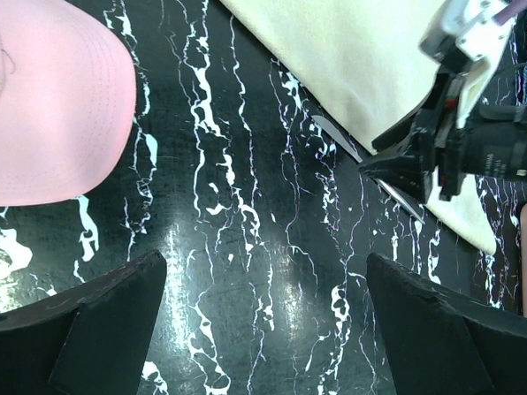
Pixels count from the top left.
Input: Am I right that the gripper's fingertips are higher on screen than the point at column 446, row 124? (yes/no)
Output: no
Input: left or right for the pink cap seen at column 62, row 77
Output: left
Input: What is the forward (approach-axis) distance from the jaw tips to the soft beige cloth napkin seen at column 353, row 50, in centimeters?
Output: 31.9 centimeters
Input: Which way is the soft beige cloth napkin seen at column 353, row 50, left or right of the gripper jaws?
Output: right
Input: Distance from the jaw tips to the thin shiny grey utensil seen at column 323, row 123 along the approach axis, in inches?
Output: 9.5 inches
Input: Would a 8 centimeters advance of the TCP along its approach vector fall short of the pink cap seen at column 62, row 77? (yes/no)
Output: yes
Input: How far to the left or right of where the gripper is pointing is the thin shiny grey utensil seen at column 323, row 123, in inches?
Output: right by 2.2 inches
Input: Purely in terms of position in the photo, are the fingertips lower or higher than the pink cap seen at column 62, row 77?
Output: lower
